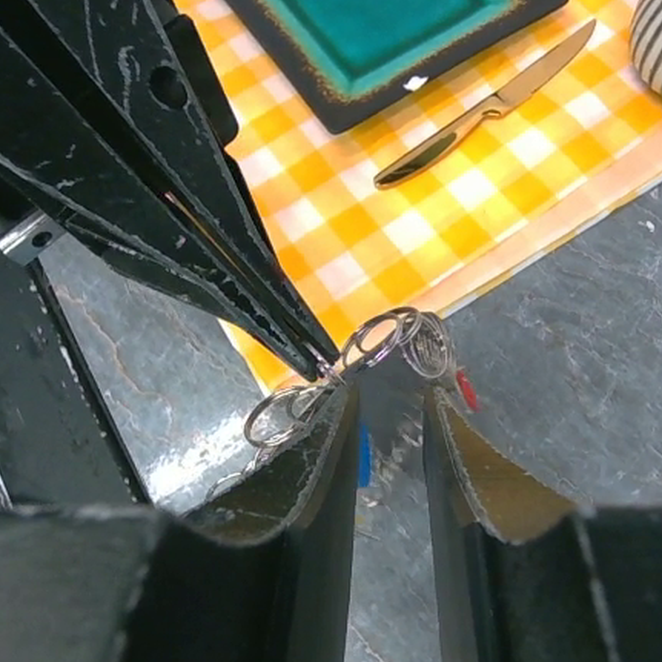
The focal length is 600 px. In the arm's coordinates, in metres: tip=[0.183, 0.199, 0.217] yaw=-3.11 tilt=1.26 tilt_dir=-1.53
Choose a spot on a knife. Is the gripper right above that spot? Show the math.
Knife: pixel (496, 106)
Where the gripper would land: (406, 491)
Error right in the picture ≈ 0.066 m
Error up in the picture ≈ 0.257 m
Picture right, in the arm's axes = (cos(yaw), sin(yaw)) = (cos(-3.11), sin(-3.11)) = (-1.000, -0.032)
Picture up, in the arm's axes = (-sin(yaw), cos(yaw)) = (0.032, -1.000)
Move = error right × picture right + error up × picture up = 0.066 × (-1.000, -0.032) + 0.257 × (0.032, -1.000) = (-0.058, -0.259) m
New position = tip + move = (0.183, 0.199) + (-0.058, -0.259) = (0.125, -0.060) m
Distance to move = √((-0.058)² + (-0.259)²) = 0.265 m
Lined up (within 0.02 m)? 0.265 ≥ 0.02, so no
